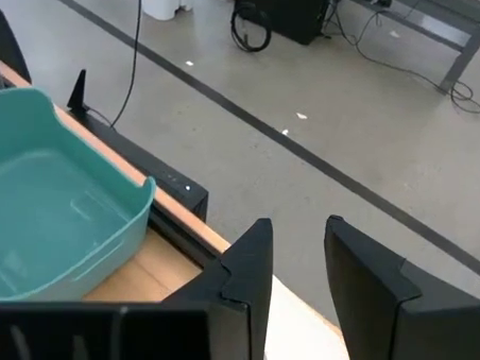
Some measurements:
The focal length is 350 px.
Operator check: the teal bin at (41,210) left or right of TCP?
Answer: left
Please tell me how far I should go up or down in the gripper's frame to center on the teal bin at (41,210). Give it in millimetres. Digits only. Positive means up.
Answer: -103
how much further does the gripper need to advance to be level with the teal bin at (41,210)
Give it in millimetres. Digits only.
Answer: 210
